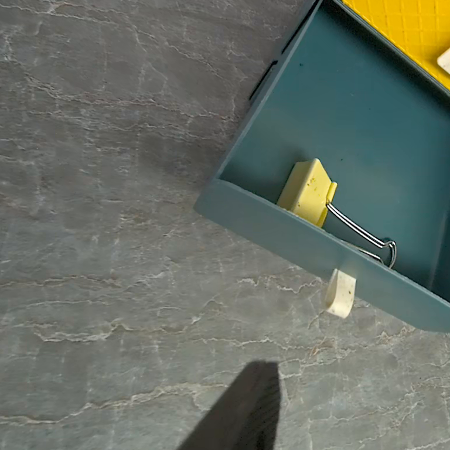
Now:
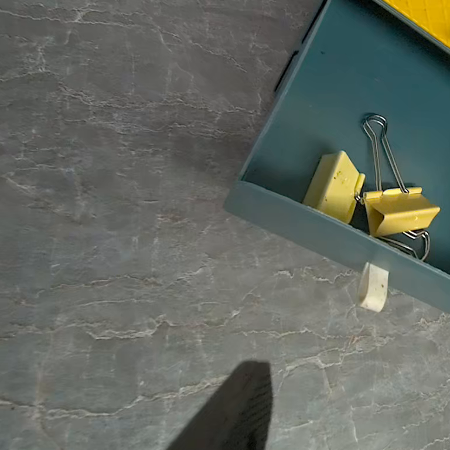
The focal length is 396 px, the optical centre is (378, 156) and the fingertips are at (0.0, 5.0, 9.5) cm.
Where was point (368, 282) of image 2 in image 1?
[336, 287]
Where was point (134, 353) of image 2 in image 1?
[85, 357]
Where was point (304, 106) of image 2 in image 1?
[280, 115]
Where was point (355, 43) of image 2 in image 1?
[333, 58]
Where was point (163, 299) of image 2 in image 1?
[120, 301]
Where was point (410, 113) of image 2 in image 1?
[381, 129]
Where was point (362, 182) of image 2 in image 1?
[334, 190]
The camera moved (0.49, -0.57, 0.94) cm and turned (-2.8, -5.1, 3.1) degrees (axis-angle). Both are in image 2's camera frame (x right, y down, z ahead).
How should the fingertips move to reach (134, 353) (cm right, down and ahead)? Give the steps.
Match in image 1: (85, 357)
Lens distortion: small, but non-square pixels can throw off triangulation
Estimated depth ~ 24.8 cm
Right of the camera ~ -15.3 cm
Down from the camera ~ 11.6 cm
From the fingertips = (right, down, depth) - fingertips = (-15.3, 11.6, 24.8) - (0.0, 5.0, 9.5) = (-15.3, 6.6, 15.3) cm
Would the fingertips close on that exact spot? no
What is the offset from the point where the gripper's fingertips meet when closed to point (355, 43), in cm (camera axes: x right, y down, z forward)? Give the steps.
Match in image 1: (333, 58)
Lens distortion: small
Corrected for the turn = (333, 58) rotated by (2.8, 5.1, -3.1) degrees = (362, 40)
Shift in x = 362 - 355 = 7 px, too small to triangulate
Estimated depth ~ 29.9 cm
Right of the camera ~ -1.7 cm
Down from the camera ~ -8.1 cm
From the fingertips = (right, down, depth) - fingertips = (-1.7, -8.1, 29.9) - (0.0, 5.0, 9.5) = (-1.7, -13.1, 20.4) cm
Would the fingertips close on that exact spot? no
